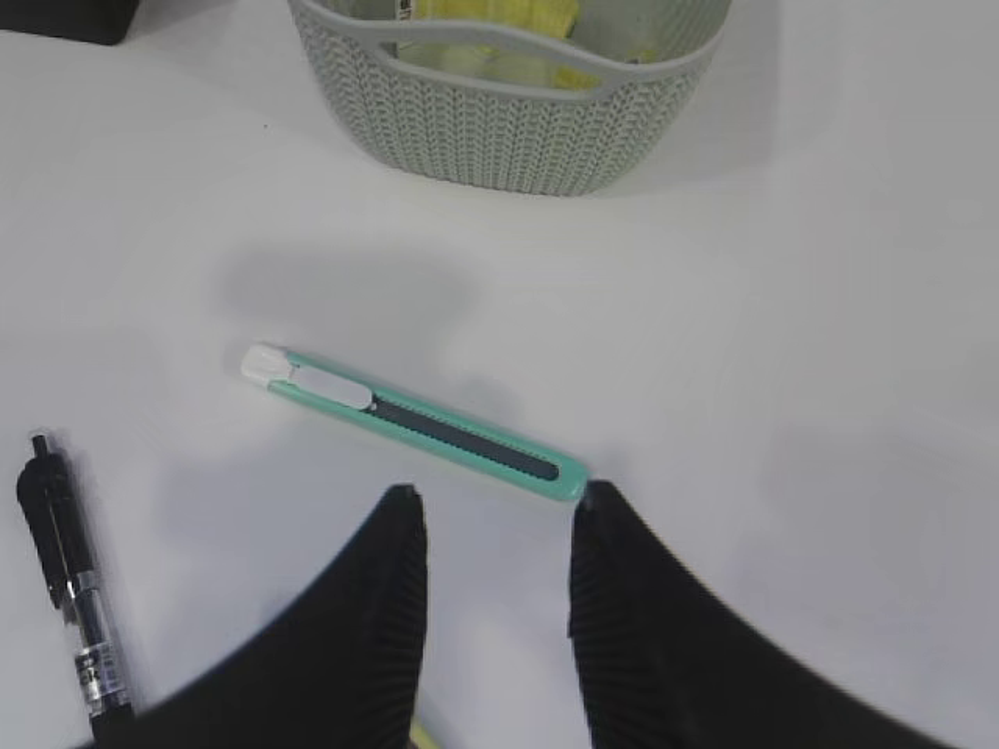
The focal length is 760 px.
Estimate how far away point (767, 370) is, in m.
0.294
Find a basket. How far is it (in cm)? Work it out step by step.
Location: (434, 124)
Opposite edges: (327, 98), (689, 98)
Size in the image = 689 − 327 = 362 px
Physical size ≈ 12.8 cm
Depth = focal length × physical size / size in the image = 760 × 12.8 / 362 = 26.9 cm
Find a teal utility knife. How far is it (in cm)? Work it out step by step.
Location: (314, 383)
Opposite edges: (406, 443), (422, 402)
Size in the image = √((422 − 406)² + (443 − 402)²) = 44 px
Physical size ≈ 1.6 cm
Depth = focal length × physical size / size in the image = 760 × 1.6 / 44 = 27.6 cm
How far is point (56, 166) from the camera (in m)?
0.312
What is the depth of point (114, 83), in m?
0.330
